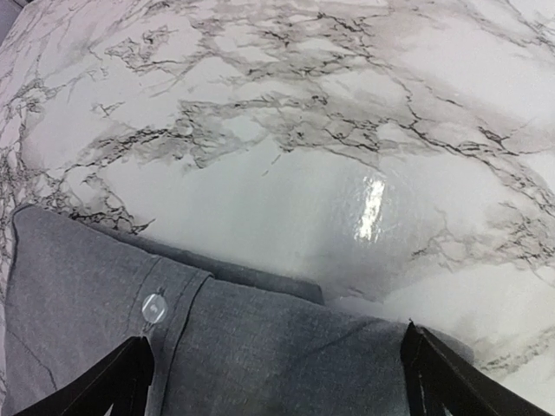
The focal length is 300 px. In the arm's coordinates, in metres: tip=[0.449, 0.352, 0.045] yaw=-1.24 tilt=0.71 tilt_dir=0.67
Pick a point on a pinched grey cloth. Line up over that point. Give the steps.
Pinched grey cloth: at (247, 341)
Going straight down, the gripper lands at: (273, 357)
Offset right in the image ≈ -0.009 m
Offset up in the image ≈ 0.005 m
Image right, in the arm's axes = (cos(yaw), sin(yaw)) = (cos(-1.24), sin(-1.24)) = (0.325, -0.946)
Image up, in the arm's axes = (-sin(yaw), cos(yaw)) = (0.946, 0.325)
Move = offset right * image right + offset up * image up = -0.009 * (0.325, -0.946) + 0.005 * (0.946, 0.325) = (0.002, 0.010) m
New position = tip + move = (0.449, 0.352) + (0.002, 0.010) = (0.451, 0.362) m
Length of the move = sqrt(0.002^2 + 0.010^2) = 0.010 m
Lined up before the move (within 0.02 m)? 0.010 < 0.02, so yes
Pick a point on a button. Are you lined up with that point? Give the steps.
Button: at (154, 307)
Going straight down, the gripper lands at: (273, 357)
Offset right in the image ≈ -0.049 m
Offset up in the image ≈ 0.015 m
Image right, in the arm's axes = (cos(yaw), sin(yaw)) = (cos(-1.24), sin(-1.24)) = (0.325, -0.946)
Image up, in the arm's axes = (-sin(yaw), cos(yaw)) = (0.946, 0.325)
Move = offset right * image right + offset up * image up = -0.049 * (0.325, -0.946) + 0.015 * (0.946, 0.325) = (-0.002, 0.051) m
New position = tip + move = (0.449, 0.352) + (-0.002, 0.051) = (0.447, 0.403) m
Length of the move = sqrt((-0.002)^2 + 0.051^2) = 0.051 m
Lined up (within 0.02 m)? 0.051 >= 0.02, so no
